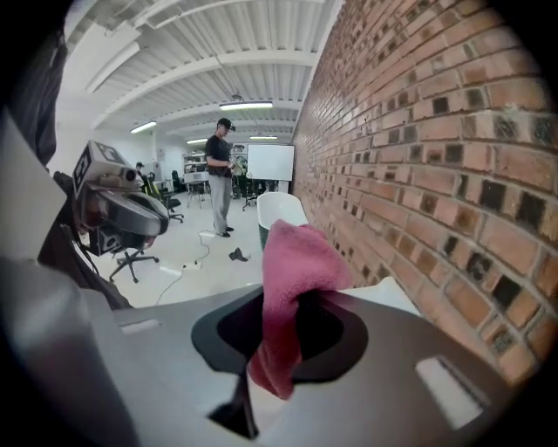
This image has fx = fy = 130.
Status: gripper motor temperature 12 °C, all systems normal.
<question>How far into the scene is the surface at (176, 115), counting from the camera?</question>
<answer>About 2.74 meters.</answer>
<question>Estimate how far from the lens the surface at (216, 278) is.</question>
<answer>About 1.31 meters.</answer>
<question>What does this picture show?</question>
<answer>It shows a wide-angle view from a gripper holding a pink cloth in a large room with a brick wall and a person standing in the background.</answer>
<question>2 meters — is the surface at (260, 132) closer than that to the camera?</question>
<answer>No.</answer>
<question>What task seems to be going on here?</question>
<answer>The gripper seems to be picking up or moving a pink cloth.</answer>
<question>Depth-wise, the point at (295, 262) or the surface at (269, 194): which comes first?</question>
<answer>The point at (295, 262).</answer>
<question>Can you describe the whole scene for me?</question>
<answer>A gripper holds a pink cloth in the foreground of a bright indoor workspace with a brick wall on the right. Further back, a person in a dark shirt, a cap and light trousers stands near a whiteboard. There are office chairs, ceiling lights and cables on the pale floor.</answer>
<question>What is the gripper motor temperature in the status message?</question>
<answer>The gripper motor temperature is 12 °C.</answer>
